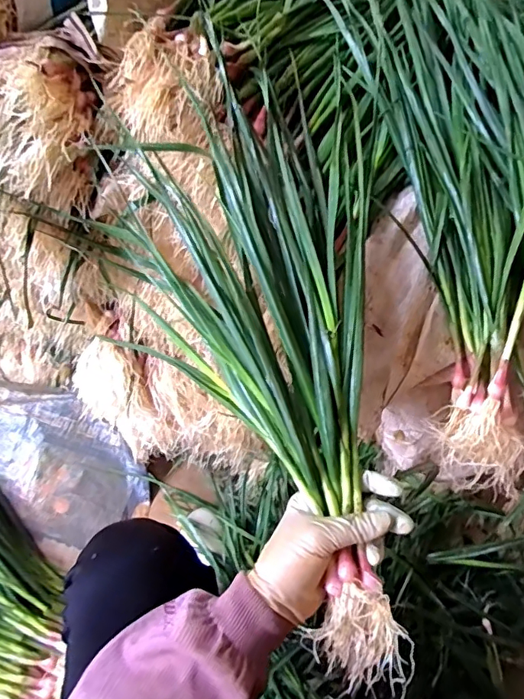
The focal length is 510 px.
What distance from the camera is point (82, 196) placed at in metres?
0.567

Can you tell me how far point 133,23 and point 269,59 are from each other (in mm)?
146

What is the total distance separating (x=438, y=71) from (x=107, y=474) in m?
0.768

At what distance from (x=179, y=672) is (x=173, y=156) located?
451 millimetres

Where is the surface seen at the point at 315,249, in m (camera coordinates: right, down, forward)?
(0.050, -0.095, 0.487)

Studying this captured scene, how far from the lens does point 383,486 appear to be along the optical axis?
16.19 inches

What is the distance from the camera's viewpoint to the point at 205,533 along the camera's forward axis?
2.616 feet

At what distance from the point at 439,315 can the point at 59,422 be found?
26.78 inches

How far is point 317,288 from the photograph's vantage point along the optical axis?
1.531ft

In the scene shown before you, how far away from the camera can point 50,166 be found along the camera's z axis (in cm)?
52.4

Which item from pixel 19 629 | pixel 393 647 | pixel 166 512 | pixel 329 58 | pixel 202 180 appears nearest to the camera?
pixel 393 647

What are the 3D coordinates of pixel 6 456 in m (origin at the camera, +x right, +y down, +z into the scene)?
(-0.446, 0.187, 0.899)

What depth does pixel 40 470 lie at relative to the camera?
874 millimetres

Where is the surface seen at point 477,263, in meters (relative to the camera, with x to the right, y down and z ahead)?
(0.201, -0.081, 0.479)

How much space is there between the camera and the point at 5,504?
34.05 inches

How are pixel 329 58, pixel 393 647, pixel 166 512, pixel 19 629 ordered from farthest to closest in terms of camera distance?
pixel 166 512, pixel 19 629, pixel 329 58, pixel 393 647

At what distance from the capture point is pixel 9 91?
0.487 meters

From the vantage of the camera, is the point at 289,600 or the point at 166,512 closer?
the point at 289,600

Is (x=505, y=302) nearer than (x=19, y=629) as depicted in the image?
Yes

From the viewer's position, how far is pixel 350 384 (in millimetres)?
426

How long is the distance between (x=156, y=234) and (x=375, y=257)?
9.23 inches

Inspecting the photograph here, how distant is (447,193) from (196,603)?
0.432 m
